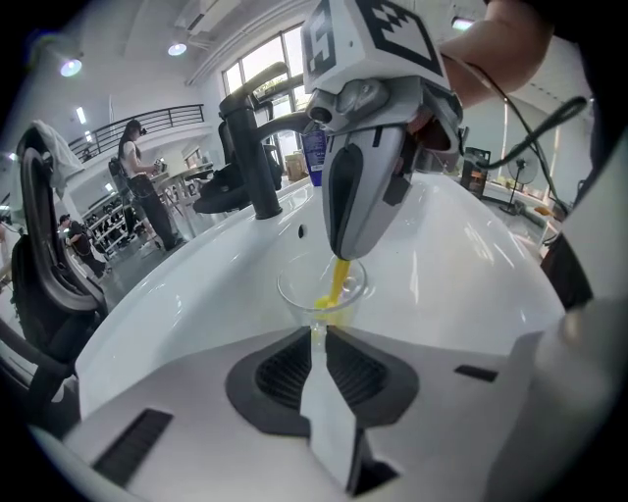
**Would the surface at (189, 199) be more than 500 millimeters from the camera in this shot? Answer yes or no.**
Yes

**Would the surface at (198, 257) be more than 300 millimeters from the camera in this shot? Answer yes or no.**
No

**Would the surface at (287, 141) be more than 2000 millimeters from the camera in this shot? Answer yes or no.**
Yes

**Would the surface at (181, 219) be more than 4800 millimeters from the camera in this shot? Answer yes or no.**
No

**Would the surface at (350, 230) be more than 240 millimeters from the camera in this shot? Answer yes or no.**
No

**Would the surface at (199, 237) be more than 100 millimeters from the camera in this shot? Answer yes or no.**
Yes

